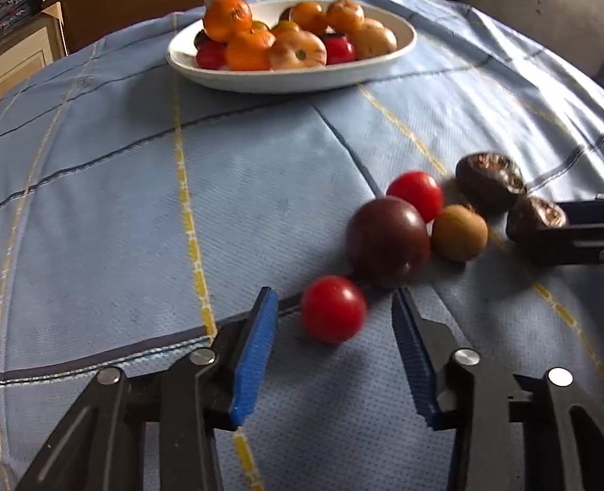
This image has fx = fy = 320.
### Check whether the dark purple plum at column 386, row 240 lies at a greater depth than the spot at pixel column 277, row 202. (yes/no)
no

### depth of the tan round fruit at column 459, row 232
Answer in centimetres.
13.8 centimetres

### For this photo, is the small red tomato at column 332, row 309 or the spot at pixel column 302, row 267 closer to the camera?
the small red tomato at column 332, row 309

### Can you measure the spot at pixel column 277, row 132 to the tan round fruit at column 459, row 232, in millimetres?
142 millimetres

